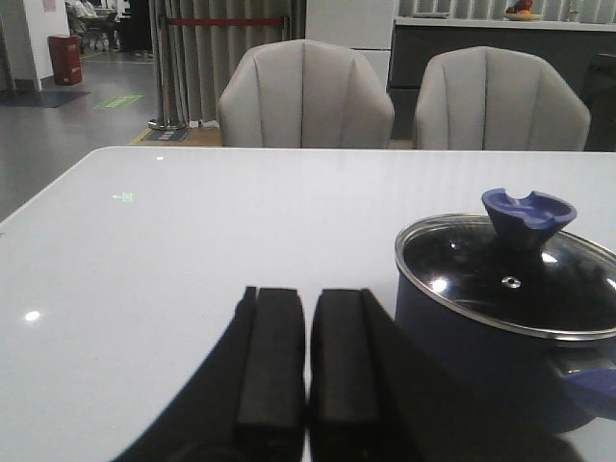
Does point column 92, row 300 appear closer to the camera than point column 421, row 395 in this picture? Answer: no
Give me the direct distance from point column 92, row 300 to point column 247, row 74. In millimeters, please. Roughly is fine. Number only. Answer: 929
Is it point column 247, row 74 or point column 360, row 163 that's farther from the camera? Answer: point column 247, row 74
